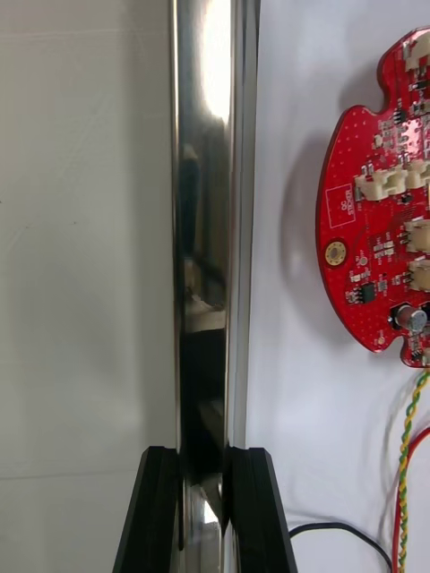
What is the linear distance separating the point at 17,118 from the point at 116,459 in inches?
4.23

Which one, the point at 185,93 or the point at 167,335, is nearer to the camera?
the point at 185,93

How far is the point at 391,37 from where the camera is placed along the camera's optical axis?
0.292 ft

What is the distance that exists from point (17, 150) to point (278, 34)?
0.072 meters

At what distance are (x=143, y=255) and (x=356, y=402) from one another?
88 mm

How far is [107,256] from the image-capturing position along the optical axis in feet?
0.327

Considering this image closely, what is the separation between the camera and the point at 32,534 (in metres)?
0.126

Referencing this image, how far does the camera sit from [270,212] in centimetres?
9.9

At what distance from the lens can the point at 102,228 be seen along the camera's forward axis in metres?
0.097

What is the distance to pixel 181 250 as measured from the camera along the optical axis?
0.237 feet

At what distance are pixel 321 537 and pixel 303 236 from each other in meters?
0.120

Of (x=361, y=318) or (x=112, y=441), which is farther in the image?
(x=112, y=441)

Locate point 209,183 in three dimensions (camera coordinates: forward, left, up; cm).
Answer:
(6.9, 0.0, 2.0)

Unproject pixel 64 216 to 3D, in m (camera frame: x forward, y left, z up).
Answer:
(0.096, 0.039, 0.019)

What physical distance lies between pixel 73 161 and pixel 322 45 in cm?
7.0

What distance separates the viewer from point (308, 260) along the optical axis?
10.4 cm

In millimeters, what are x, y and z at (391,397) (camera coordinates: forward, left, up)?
(122, -64, -39)

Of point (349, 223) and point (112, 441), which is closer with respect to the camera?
point (349, 223)

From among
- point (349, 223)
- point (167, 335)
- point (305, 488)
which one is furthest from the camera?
point (305, 488)

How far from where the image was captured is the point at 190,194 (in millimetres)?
69

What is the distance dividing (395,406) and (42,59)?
0.149 m

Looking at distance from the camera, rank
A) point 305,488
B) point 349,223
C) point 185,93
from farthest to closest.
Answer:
point 305,488 > point 349,223 > point 185,93

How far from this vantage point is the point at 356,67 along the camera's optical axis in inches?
3.56
